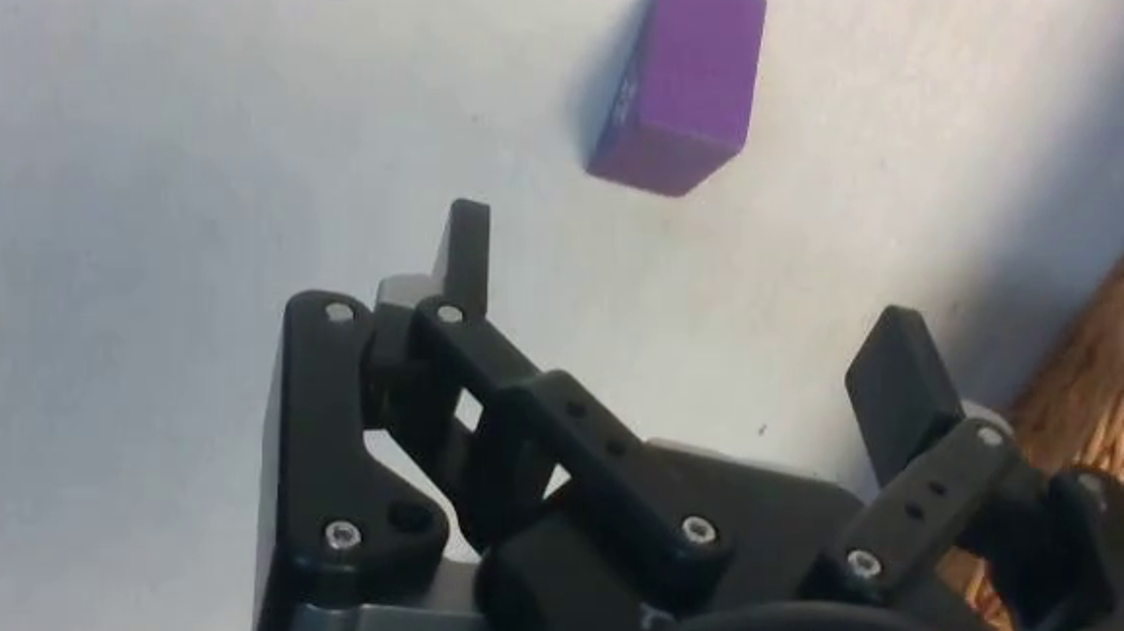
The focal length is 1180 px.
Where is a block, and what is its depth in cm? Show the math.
Pixel: (674, 76)
Opposite edges: (627, 64), (750, 110)
Apparent size = sqrt((750 - 627)**2 + (110 - 64)**2) = 131 px
True size ~ 3.4 cm
Depth = focal length * true size / apparent size = 1180 * 3.4 / 131 = 30.6 cm
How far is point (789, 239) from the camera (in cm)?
34.8
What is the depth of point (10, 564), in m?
0.420
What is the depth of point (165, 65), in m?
0.309
